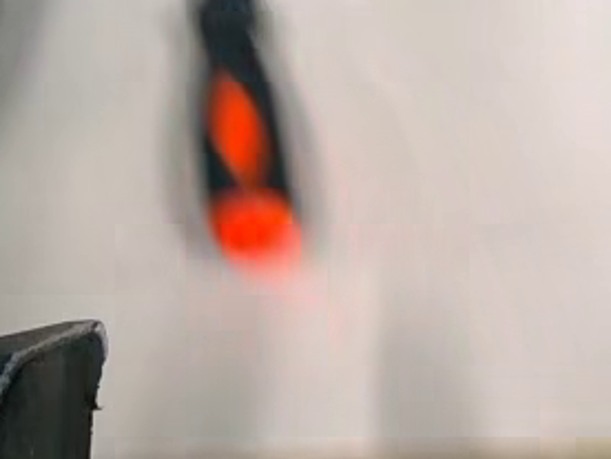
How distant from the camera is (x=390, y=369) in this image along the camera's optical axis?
0.685 feet

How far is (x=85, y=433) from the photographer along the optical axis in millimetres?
95

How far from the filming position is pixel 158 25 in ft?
0.911

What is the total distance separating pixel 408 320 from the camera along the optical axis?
21.5cm

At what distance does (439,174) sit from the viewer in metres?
0.238

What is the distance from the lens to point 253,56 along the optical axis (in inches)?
9.93

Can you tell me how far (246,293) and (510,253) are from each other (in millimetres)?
67

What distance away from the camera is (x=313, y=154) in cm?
24.4

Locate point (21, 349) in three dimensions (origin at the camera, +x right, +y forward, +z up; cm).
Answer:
(-2.6, 8.0, -1.1)

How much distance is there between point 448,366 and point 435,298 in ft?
0.060

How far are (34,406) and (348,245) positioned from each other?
0.509ft

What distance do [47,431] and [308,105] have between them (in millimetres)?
184

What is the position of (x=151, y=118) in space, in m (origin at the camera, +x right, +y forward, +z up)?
(-0.043, 0.256, 0.031)

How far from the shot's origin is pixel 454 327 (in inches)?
8.35

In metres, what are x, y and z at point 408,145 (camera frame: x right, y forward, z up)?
(0.028, 0.244, 0.023)

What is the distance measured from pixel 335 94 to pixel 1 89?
0.327 ft

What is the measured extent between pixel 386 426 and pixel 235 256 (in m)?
0.060

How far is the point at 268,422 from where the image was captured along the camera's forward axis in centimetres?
20.4
